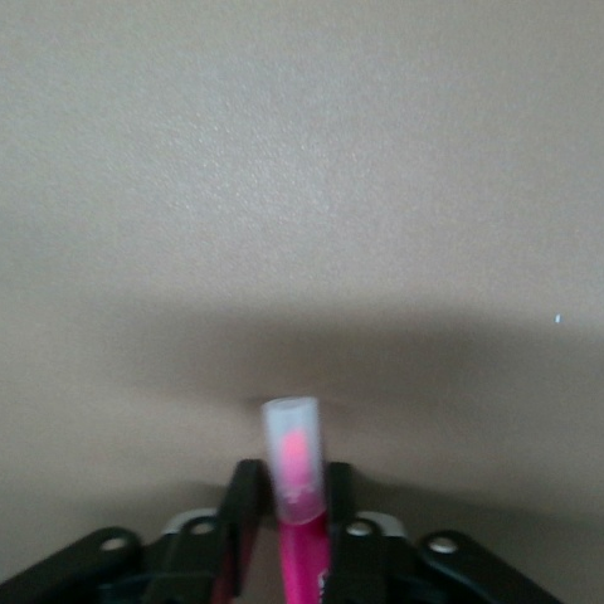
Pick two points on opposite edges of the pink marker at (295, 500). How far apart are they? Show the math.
Physical span ≈ 1.4 cm
Edges: (275, 503), (323, 498)
Apparent span = √((323 - 275)² + (503 - 498)²) = 48 px
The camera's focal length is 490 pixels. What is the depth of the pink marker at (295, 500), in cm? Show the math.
Distance = focal length · physical span / apparent span = 490 · 1.4 / 48 = 14.3 cm
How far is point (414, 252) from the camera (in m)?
0.14
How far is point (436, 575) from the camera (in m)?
0.10
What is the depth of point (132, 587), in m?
0.10
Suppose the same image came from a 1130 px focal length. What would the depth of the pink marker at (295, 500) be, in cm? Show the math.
Distance = focal length · physical span / apparent span = 1130 · 1.4 / 48 = 33.0 cm
